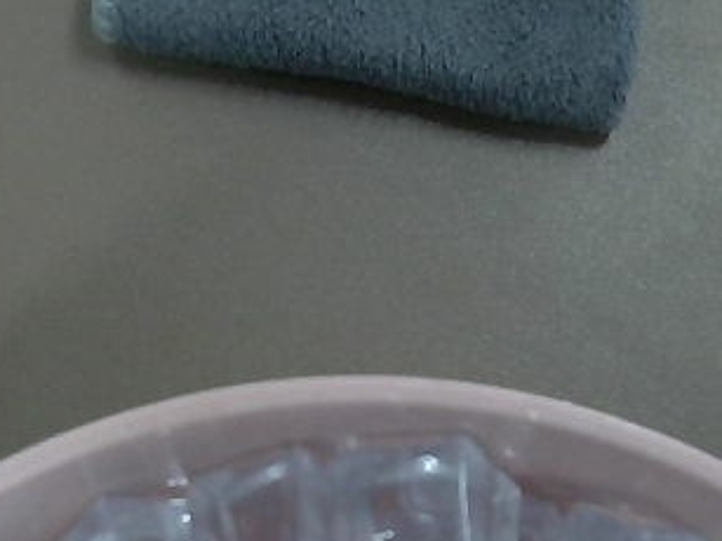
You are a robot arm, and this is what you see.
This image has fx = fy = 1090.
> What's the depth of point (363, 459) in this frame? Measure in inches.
6in
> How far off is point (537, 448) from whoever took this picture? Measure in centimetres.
16cm
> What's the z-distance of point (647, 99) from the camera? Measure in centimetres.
26cm
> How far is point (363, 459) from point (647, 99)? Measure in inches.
5in
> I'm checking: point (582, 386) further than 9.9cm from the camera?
yes
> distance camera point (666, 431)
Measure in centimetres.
24cm
